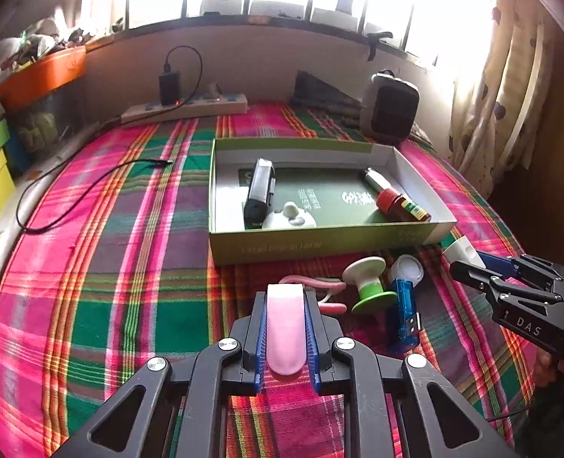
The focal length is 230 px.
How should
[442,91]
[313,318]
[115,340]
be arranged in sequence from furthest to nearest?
[442,91], [115,340], [313,318]

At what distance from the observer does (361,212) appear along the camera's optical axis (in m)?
0.233

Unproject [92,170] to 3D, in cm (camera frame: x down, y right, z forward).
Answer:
(-8.7, -26.9, 24.5)

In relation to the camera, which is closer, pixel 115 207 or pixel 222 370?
pixel 222 370

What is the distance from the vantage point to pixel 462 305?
0.165m

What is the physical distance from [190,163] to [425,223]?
0.266m

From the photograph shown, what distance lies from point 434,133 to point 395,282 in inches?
28.17

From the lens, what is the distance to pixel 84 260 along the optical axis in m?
0.151

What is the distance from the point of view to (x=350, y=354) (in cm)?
6.9

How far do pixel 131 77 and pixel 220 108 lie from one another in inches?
10.17

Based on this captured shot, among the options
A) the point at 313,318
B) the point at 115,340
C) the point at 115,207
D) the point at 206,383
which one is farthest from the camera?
the point at 115,207

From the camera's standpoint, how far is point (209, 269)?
0.546ft

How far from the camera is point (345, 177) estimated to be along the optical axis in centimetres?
27.5

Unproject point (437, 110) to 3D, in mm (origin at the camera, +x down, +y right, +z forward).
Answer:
(-390, 501, 559)

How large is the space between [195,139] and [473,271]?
37.1 cm

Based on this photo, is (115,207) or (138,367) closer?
(138,367)

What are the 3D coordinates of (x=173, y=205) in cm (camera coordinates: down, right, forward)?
(-2.4, -10.6, 21.1)

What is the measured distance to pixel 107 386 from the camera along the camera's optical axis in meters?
0.091

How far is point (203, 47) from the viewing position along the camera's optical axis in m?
0.375

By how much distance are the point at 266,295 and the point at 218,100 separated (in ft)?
1.373

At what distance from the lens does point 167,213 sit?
202mm

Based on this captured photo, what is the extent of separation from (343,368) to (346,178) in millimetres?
240

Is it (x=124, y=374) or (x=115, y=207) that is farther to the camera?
(x=115, y=207)
